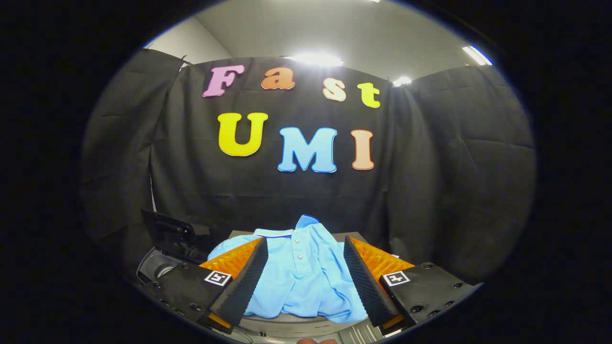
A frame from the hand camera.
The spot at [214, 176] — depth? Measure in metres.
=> Maybe 0.845 metres.
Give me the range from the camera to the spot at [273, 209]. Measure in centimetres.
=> I'd estimate 94.6 centimetres.
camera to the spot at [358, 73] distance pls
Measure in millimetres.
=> Around 974 millimetres.
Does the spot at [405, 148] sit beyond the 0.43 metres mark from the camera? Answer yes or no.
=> yes
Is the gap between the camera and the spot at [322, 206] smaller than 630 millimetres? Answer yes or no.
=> no
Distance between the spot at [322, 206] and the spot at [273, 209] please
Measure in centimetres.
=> They're about 31.7 centimetres apart.
